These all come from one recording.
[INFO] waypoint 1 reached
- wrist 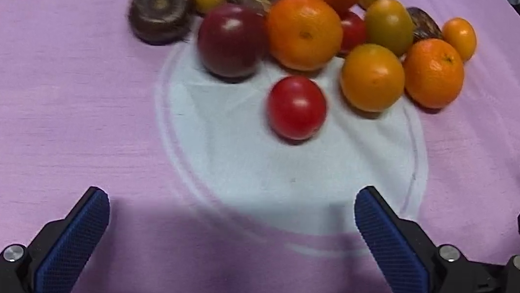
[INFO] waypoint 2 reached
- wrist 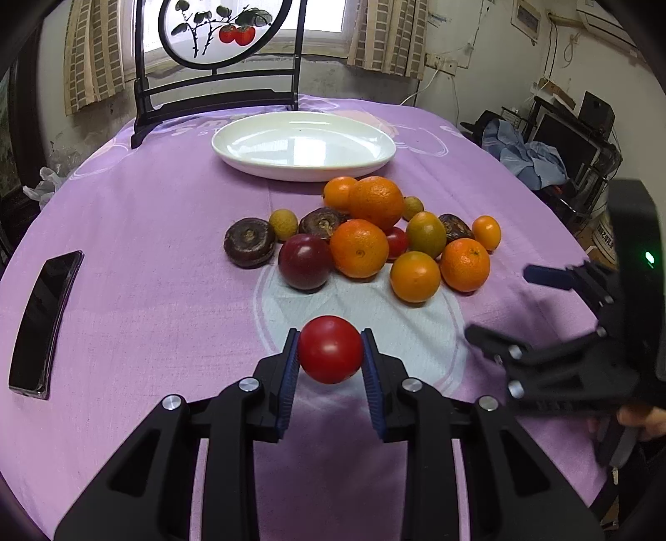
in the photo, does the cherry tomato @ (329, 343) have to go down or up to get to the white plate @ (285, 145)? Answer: up
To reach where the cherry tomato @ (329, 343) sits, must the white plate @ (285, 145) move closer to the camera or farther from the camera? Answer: closer
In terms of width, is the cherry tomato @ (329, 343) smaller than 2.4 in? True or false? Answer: True
